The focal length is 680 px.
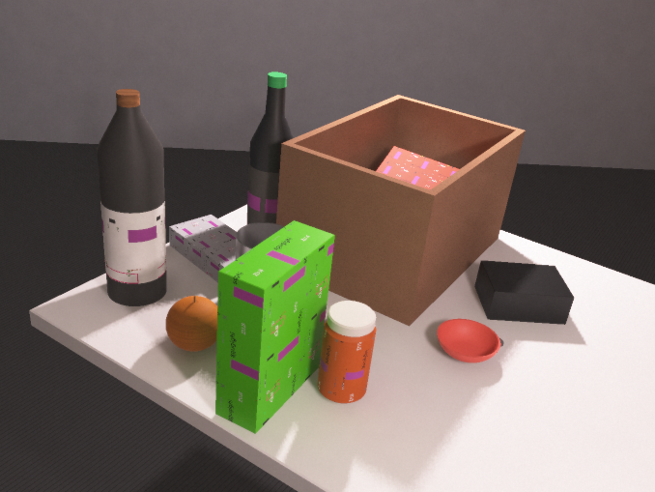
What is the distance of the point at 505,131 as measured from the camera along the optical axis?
4.014ft

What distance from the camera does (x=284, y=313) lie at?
0.78 m

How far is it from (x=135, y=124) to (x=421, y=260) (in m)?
0.44

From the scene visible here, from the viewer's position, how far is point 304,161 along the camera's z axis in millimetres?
1032

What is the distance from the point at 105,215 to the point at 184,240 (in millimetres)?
197

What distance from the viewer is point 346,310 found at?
841 millimetres

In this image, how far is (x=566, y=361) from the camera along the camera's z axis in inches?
39.22

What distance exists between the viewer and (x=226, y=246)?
3.663 ft

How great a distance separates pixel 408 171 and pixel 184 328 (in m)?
0.54

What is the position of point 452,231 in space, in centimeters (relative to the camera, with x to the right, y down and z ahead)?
(19.4, -2.2, 105.6)

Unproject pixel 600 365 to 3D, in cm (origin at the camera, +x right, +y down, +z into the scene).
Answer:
(40.1, 17.6, 99.6)

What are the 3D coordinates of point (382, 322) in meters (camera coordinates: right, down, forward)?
(0.083, 0.117, 1.039)

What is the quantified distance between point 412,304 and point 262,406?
31.4cm

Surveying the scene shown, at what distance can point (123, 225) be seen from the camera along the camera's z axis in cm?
94.6

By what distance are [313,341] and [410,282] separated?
200 millimetres

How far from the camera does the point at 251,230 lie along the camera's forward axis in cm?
104.8

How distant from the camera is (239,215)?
1.30m

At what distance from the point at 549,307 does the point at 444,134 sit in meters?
0.40
